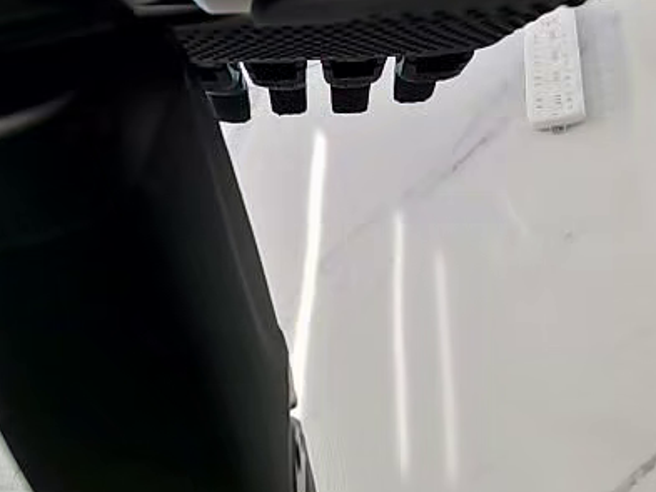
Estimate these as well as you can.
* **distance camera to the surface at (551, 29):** 82cm
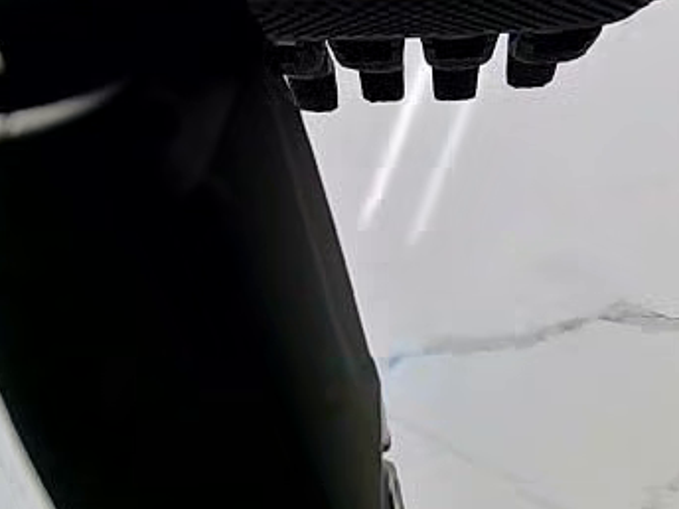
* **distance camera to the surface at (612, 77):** 50cm
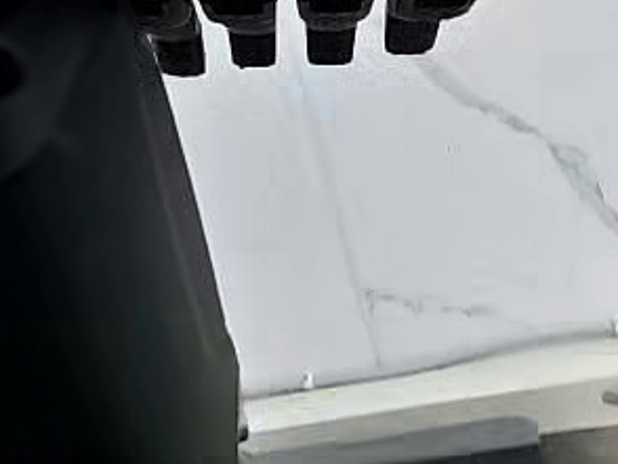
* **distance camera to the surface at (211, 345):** 7cm
